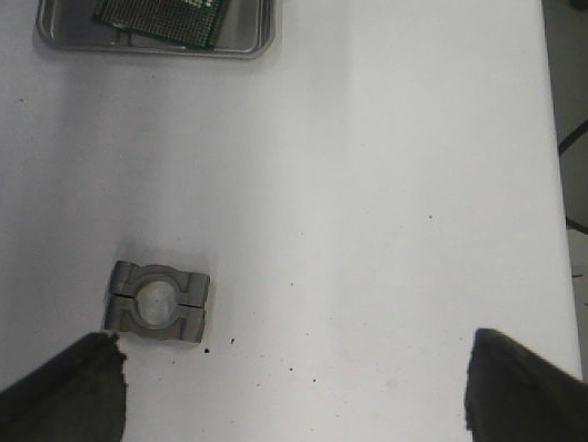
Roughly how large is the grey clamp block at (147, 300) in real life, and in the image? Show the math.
Physical size ≈ 5.2 cm
Endpoints: (109, 295), (204, 308)
Size in pixels = √((204 - 109)² + (308 - 295)²) = 96 px
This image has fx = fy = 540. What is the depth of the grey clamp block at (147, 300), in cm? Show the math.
Depth = focal length · physical size / size in pixels = 540 · 5.2 / 96 = 29.2 cm
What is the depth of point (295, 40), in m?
0.35
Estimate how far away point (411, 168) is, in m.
0.33
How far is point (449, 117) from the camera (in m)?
0.34
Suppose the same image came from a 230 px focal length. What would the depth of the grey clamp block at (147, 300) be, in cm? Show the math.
Depth = focal length · physical size / size in pixels = 230 · 5.2 / 96 = 12.5 cm
